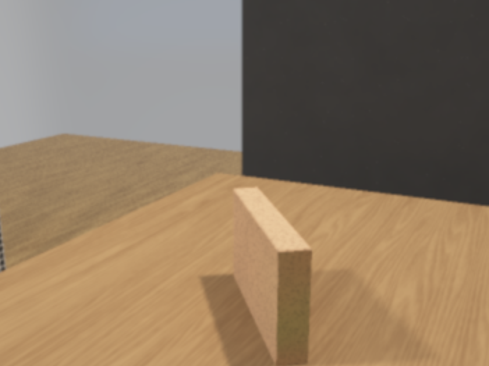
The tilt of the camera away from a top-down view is 75 degrees.
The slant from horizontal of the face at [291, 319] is 90 degrees.
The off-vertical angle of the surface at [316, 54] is 0 degrees.
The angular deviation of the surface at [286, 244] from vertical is 88 degrees.
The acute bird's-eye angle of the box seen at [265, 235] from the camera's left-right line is 78 degrees.
